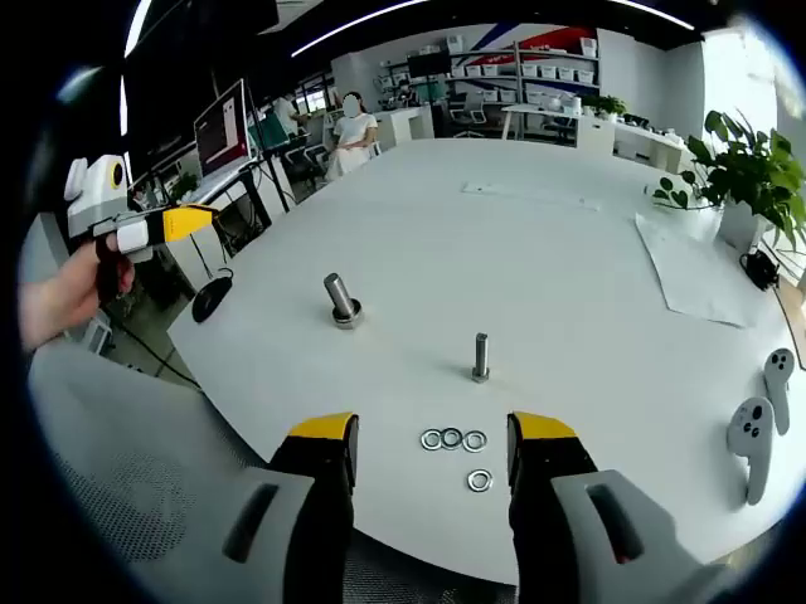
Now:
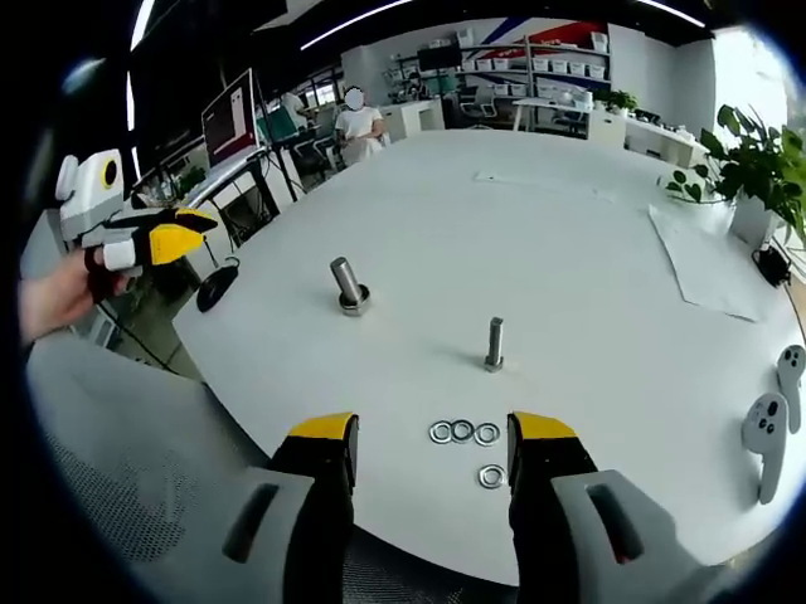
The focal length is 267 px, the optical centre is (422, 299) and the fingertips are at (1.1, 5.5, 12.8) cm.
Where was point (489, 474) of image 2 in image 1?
[477, 478]
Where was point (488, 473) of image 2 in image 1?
[476, 478]
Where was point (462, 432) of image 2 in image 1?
[451, 439]
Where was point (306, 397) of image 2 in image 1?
[302, 404]
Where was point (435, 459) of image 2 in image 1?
[426, 465]
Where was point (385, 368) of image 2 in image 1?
[378, 378]
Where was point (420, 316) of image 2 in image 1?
[410, 329]
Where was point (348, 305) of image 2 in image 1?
[341, 318]
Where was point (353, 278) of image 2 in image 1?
[345, 293]
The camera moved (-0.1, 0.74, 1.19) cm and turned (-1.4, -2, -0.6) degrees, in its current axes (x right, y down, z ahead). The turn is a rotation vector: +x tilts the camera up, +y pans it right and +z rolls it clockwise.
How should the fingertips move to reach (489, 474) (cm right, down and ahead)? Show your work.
Same point in image 1: (477, 478)
Lens distortion: too large to triangulate
Depth by eye: about 15.8 cm
Right of the camera: about 4.8 cm
Down from the camera: about 12.7 cm
Offset = (right, down, depth) - fingertips = (4.8, 12.7, 15.8) - (1.1, 5.5, 12.8) = (3.7, 7.2, 3.0) cm
Between the fingers? no
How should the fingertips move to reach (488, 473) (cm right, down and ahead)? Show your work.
Same point in image 1: (476, 478)
Lens distortion: too large to triangulate
Depth by eye: about 15.9 cm
Right of the camera: about 4.7 cm
Down from the camera: about 12.7 cm
Offset = (right, down, depth) - fingertips = (4.7, 12.7, 15.9) - (1.1, 5.5, 12.8) = (3.6, 7.2, 3.1) cm
Between the fingers? no
